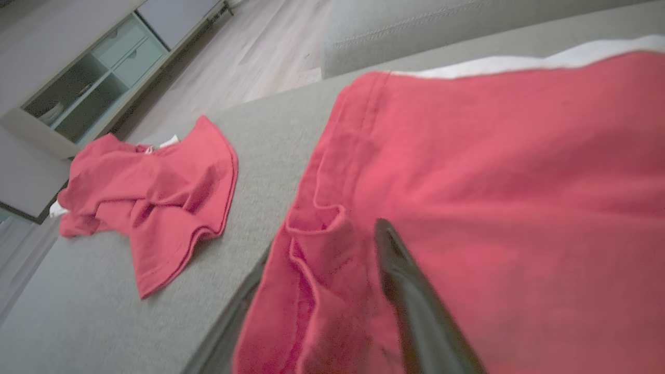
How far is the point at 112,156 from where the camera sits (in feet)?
1.01

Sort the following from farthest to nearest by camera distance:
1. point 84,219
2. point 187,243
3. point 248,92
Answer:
point 248,92 → point 84,219 → point 187,243

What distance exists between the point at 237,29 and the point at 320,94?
2.38 meters

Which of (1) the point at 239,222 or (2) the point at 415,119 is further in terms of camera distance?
(1) the point at 239,222

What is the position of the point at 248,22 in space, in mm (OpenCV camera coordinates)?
(-705, -1545, 2090)

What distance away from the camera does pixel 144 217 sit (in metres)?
0.24

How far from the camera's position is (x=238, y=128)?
0.31 meters

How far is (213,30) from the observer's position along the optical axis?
2.45 metres

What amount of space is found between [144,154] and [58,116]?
73.06 inches

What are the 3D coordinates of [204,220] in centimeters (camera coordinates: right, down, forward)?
(-11.0, 1.1, 21.8)

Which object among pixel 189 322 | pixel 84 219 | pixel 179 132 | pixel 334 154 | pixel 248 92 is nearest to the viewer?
pixel 334 154

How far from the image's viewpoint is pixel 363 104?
0.14 metres

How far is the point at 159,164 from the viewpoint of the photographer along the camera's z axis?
268 millimetres

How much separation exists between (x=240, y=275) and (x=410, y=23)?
43.0cm

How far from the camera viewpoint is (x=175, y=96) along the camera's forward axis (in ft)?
5.83

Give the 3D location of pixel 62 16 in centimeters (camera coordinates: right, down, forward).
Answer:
(-178.6, -126.8, 155.3)

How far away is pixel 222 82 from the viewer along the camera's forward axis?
1.55 metres

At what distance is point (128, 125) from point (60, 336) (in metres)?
2.21

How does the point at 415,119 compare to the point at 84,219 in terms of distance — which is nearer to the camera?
the point at 415,119

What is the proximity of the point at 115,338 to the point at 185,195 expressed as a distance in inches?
5.13

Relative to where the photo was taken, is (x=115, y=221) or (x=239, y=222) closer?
(x=239, y=222)

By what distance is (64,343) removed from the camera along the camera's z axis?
9.28 inches

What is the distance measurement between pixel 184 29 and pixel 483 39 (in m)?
2.58
